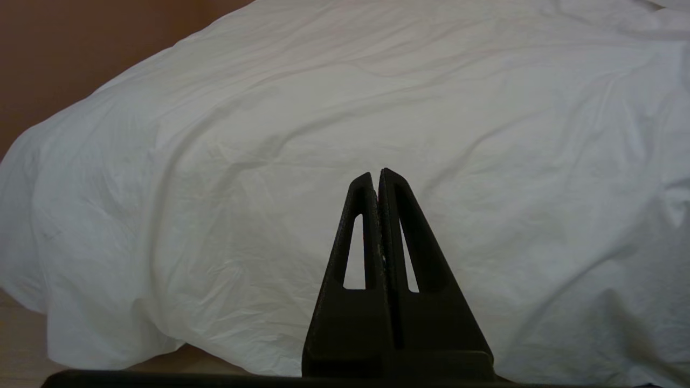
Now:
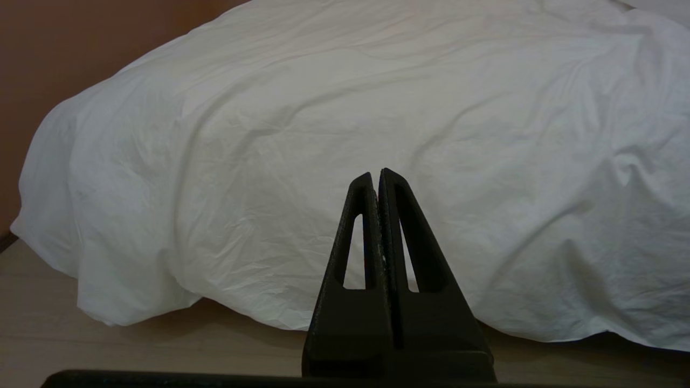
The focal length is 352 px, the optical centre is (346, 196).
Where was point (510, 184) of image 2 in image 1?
[538, 225]
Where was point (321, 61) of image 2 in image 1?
[314, 80]
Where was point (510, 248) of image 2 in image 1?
[539, 299]
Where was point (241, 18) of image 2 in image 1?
[231, 26]
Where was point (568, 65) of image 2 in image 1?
[602, 80]
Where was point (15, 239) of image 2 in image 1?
out of view
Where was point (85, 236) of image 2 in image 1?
[53, 282]
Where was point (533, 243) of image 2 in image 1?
[566, 294]
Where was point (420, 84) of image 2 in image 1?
[429, 106]
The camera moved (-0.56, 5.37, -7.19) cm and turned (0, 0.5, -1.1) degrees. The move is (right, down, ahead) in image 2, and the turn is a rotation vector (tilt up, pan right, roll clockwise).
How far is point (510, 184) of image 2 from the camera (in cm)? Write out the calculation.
Same point in image 1: (538, 225)
Lens distortion: small
Without the rotation = (538, 225) rotated by (0, -0.5, 1.1) degrees = (533, 228)
Shift in y = 228 − 184 = 44 px
Pixels from centre = 228 − 196 = 32 px
Depth = (focal length × move down − pixels from centre × move ahead) ÷ shift = (352 × 5.37 − 32 × (-7.19)) ÷ 44 = (1890.24 − (-230.08)) ÷ 44 = 2120.32 ÷ 44 = 48.2 cm
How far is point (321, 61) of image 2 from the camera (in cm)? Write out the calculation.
Same point in image 1: (314, 80)
Lens distortion: small
Without the rotation = (314, 80) rotated by (0, -0.5, 1.1) degrees = (313, 79)
Shift in y = 79 − 61 = 18 px
Pixels from centre = 79 − 196 = -117 px
Depth = (focal length × move down − pixels from centre × move ahead) ÷ shift = (352 × 5.37 − (-117) × (-7.19)) ÷ 18 = (1890.24 − 841.23) ÷ 18 = 1049.01 ÷ 18 = 58.3 cm
